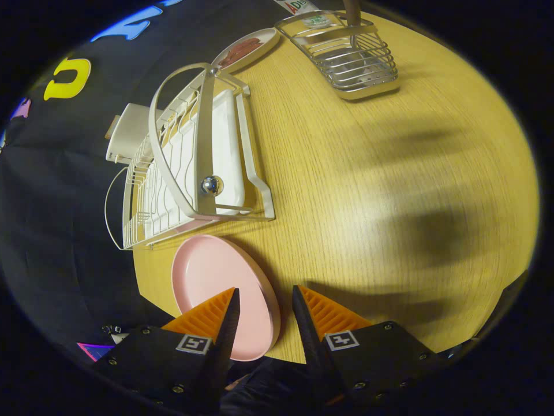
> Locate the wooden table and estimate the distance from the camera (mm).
(x=364, y=196), 133 mm
